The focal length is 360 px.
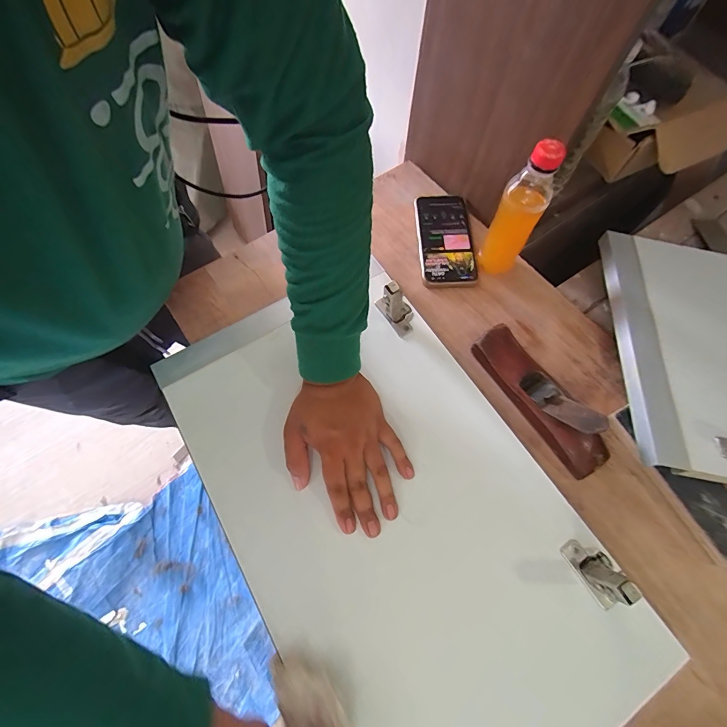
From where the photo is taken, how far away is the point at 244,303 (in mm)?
494

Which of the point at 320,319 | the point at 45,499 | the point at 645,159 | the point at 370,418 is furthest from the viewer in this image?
the point at 45,499

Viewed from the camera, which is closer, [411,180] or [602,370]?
[602,370]

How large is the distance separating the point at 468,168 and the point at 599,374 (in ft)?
1.094

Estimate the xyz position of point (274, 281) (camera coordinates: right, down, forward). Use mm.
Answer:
(-125, -116, 513)

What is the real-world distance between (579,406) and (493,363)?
10.2 cm

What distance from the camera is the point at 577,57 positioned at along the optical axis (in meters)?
0.334

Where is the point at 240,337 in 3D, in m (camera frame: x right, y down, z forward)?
(-0.157, -0.034, 0.461)

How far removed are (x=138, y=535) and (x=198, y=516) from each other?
6.26 inches

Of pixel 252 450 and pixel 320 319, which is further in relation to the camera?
pixel 252 450

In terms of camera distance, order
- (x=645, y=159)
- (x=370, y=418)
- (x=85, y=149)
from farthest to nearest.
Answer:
(x=645, y=159)
(x=370, y=418)
(x=85, y=149)

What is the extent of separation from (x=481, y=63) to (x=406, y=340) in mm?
329

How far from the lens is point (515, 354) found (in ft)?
1.462

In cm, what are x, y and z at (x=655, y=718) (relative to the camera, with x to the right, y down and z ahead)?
(26.8, 32.6, 33.4)

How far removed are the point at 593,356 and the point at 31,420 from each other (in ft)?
4.713

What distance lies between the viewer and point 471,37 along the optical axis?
41.2cm

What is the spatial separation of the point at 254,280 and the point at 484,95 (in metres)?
0.373

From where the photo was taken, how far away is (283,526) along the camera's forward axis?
14.89 inches

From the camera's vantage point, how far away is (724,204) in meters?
0.595

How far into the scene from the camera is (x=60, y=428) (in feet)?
3.637

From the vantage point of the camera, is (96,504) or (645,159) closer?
(645,159)

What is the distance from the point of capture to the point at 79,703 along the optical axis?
0.226 m

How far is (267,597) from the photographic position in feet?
1.146
